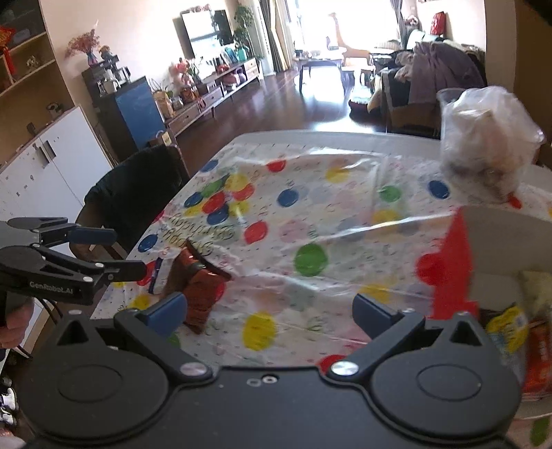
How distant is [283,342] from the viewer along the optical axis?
28.0cm

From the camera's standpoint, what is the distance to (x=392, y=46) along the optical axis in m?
3.005

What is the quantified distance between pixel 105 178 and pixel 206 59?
341.4cm

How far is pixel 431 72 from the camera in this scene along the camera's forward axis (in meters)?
1.225

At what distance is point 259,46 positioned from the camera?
3639 mm

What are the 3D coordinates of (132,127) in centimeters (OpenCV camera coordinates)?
(-120.3, -94.1, 185.9)

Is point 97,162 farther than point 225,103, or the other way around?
point 225,103

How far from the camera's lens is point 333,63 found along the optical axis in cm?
273.5

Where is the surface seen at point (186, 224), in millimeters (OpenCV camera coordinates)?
(-156, -20, 455)

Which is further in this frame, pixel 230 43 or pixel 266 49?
pixel 266 49

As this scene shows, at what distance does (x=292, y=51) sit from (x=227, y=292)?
4939mm

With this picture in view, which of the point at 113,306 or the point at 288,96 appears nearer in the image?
the point at 113,306

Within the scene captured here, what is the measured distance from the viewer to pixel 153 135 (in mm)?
2100

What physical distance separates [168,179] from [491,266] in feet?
2.670

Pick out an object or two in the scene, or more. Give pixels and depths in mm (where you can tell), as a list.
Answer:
- box (452,269): 218 mm
- yellow packet (507,325)

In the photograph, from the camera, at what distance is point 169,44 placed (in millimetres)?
2322

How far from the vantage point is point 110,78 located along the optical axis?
5.310 feet

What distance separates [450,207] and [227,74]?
3.702 meters
